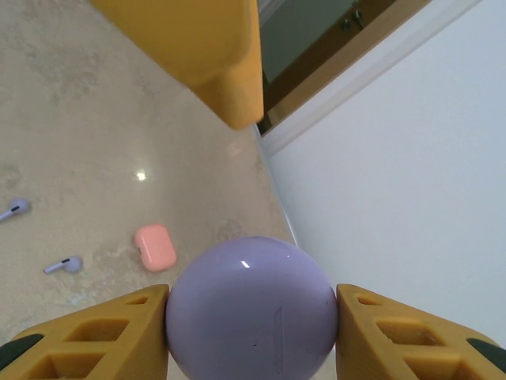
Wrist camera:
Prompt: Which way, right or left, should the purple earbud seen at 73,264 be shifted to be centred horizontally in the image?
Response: right

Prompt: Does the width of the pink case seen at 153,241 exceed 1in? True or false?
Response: true

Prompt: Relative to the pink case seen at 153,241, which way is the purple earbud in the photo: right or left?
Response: left

